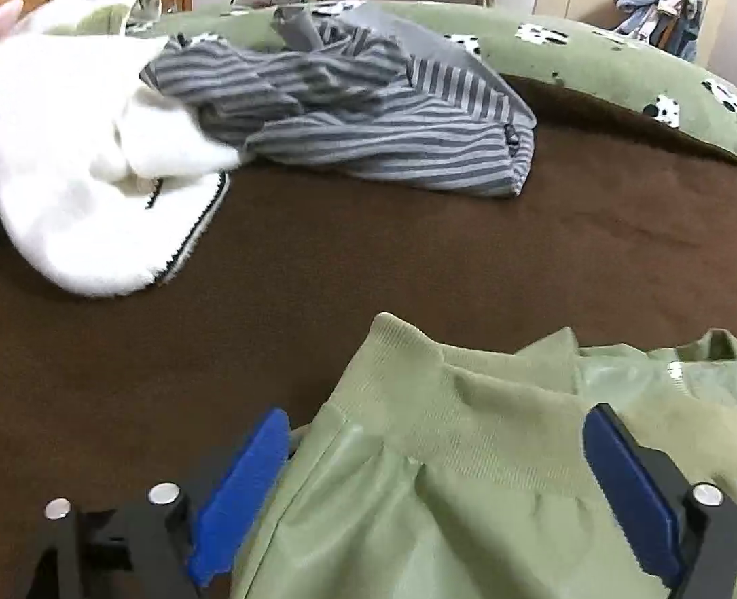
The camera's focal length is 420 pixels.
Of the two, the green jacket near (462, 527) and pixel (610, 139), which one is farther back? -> pixel (610, 139)
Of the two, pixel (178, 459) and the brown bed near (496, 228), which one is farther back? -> the brown bed near (496, 228)
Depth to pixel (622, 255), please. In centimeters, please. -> 35.9 cm
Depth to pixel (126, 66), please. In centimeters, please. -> 39.3 cm
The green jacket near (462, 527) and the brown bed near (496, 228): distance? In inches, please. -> 11.4 in
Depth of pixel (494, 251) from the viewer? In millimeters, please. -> 356 mm
